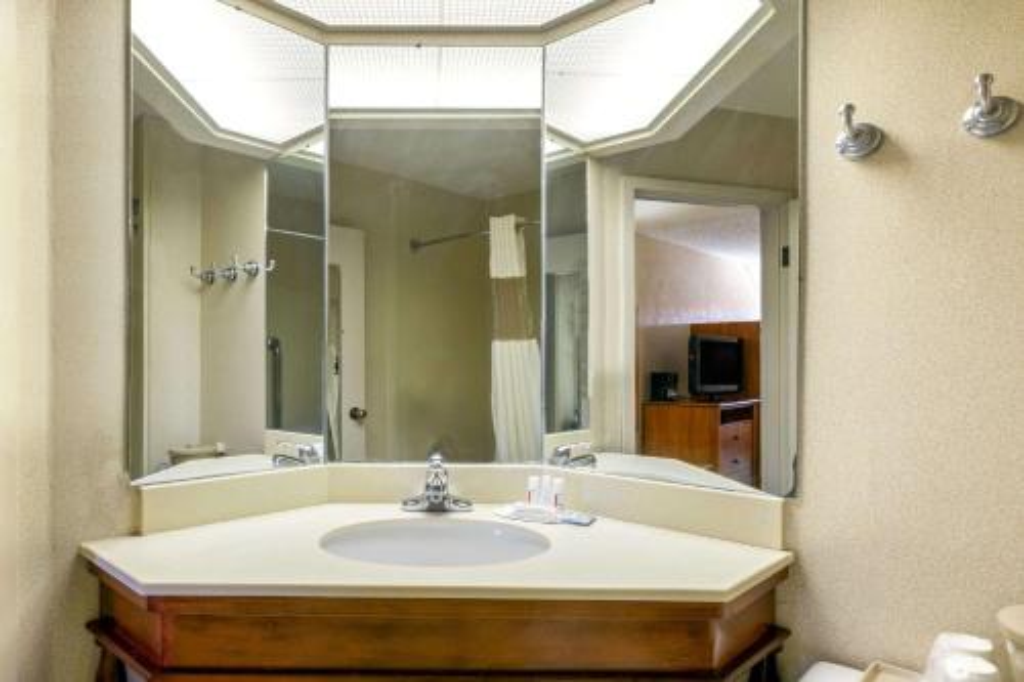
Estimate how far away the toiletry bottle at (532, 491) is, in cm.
165.8
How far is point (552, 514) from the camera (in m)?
1.588
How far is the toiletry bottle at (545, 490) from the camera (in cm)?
164.0
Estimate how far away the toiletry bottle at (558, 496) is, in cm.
163.4
